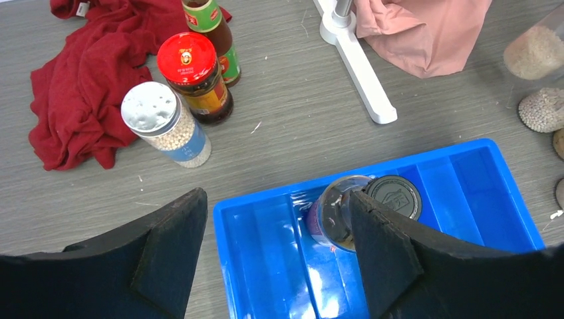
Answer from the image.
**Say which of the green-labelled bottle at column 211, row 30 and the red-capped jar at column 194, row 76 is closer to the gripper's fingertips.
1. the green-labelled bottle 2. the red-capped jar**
2

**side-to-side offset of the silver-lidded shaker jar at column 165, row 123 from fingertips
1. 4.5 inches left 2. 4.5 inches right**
1

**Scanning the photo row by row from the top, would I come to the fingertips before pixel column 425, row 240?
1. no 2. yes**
2

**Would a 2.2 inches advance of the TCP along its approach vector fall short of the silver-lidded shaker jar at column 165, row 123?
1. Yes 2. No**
1

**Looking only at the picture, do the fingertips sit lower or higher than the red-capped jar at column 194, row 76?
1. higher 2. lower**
2

